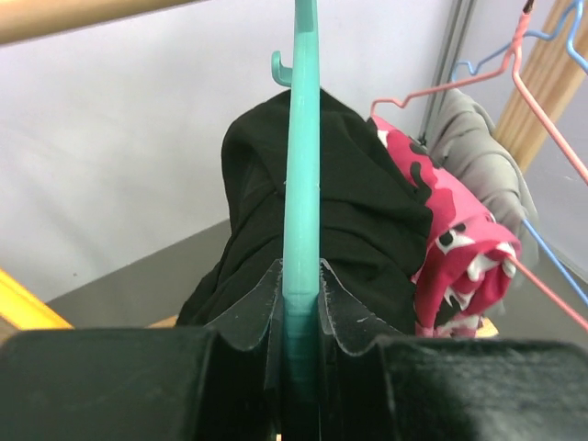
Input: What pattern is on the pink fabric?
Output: It has black and white patches on a pink background.
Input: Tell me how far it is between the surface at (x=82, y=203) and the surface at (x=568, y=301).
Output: approximately 33.5 in
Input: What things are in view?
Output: Clothes or fabric, plastic hangers, a wooden rail and gripper fingers.
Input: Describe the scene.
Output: A teal hanger is in front of the camera, between the dark gripper fingers at the bottom. Behind it lie bundles of black, pink and grey fabric. Pink and blue hangers are on the right, and a light-coloured wall is behind.
